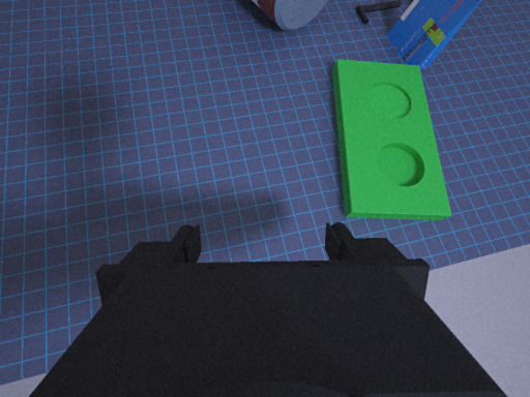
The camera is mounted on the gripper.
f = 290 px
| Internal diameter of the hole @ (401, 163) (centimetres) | 4 centimeters |
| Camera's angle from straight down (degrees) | 20 deg |
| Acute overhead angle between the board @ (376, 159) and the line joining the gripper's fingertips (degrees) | 88 deg |
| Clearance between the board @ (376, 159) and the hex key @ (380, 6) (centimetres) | 6 centimeters |
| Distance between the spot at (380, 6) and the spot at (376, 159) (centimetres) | 18 centimeters |
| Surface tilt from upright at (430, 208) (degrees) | 89 deg |
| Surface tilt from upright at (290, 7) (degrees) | 0 deg |
